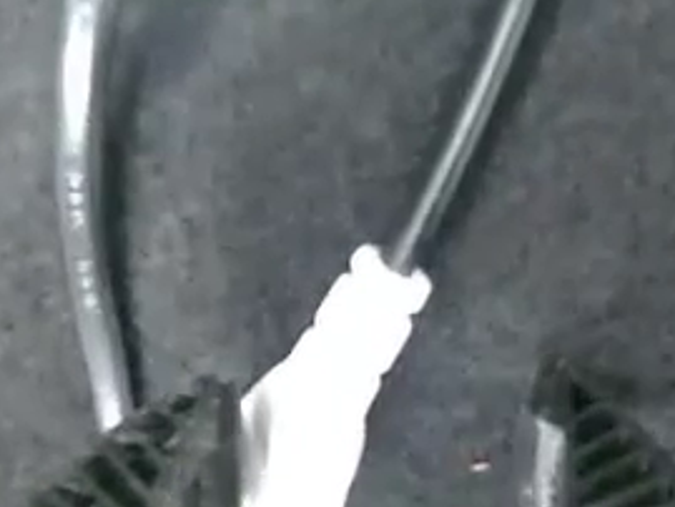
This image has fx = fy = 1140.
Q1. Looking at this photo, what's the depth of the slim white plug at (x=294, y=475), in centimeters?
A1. 12.0 cm

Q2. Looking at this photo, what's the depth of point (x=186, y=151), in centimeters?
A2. 12.0 cm

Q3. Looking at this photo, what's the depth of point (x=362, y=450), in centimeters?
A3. 13.3 cm

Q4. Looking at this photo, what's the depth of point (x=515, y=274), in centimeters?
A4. 12.1 cm

